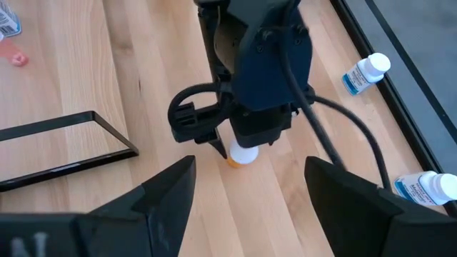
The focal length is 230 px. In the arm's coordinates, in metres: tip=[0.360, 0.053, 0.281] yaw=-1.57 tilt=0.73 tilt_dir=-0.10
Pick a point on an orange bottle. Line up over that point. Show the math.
Orange bottle: at (242, 155)
Where the gripper would land: (219, 199)
Offset right in the picture ≈ 0.030 m
Offset up in the picture ≈ 0.059 m
Picture right, in the arm's axes = (cos(yaw), sin(yaw)) = (cos(-1.57), sin(-1.57)) = (0.001, -1.000)
Picture up, in the arm's axes = (-sin(yaw), cos(yaw)) = (1.000, 0.001)
Move = offset right × picture right + offset up × picture up = 0.030 × (0.001, -1.000) + 0.059 × (1.000, 0.001) = (0.059, -0.030) m
Goal = tip + move = (0.360, 0.053) + (0.059, -0.030) = (0.419, 0.023) m
Length of the move = √(0.059² + (-0.030)²) = 0.066 m
Lined up before moving (within 0.02 m)? 0.066 ≥ 0.02, so no
